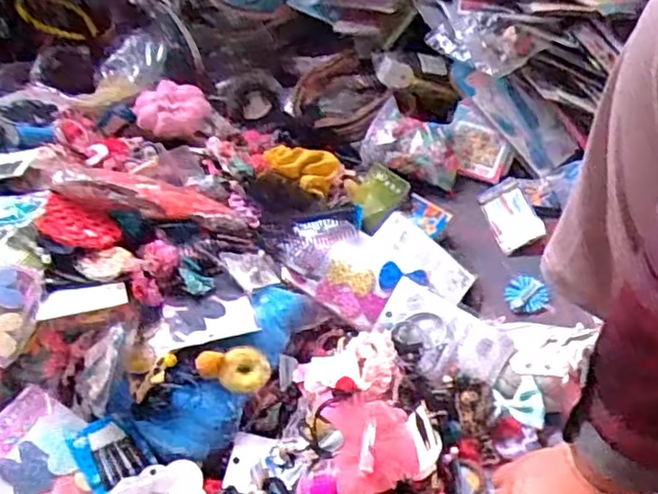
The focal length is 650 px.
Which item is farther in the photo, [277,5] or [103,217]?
[277,5]

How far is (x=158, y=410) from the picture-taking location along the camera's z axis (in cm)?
63.4

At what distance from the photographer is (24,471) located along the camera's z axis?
1.911ft

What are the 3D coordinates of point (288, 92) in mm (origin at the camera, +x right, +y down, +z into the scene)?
(-63, -238, 1006)

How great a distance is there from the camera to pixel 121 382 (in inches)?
25.89

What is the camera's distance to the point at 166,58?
3.515 ft

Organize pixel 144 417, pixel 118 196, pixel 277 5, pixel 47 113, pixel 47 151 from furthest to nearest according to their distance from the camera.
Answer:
pixel 277 5
pixel 47 113
pixel 47 151
pixel 118 196
pixel 144 417

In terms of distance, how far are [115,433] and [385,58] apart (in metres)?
0.63

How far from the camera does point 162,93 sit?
3.035 ft

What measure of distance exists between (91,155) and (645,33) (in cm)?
64.2

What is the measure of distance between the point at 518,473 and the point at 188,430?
31.9 centimetres

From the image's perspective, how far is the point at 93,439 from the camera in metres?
0.62

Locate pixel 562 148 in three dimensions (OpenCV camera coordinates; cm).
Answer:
(30.8, -13.0, 85.7)

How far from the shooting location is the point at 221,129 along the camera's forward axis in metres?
1.00

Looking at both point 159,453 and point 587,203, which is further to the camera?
point 159,453

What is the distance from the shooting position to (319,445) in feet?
2.04

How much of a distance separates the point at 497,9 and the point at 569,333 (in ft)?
1.50

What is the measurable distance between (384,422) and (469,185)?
0.42 m

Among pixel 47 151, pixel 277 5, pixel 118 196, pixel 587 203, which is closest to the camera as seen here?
pixel 587 203

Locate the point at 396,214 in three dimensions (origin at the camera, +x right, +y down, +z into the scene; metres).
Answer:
(0.081, -0.039, 0.780)

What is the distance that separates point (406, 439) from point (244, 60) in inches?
29.91

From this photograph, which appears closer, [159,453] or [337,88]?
[159,453]

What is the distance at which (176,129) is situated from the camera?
0.91 meters
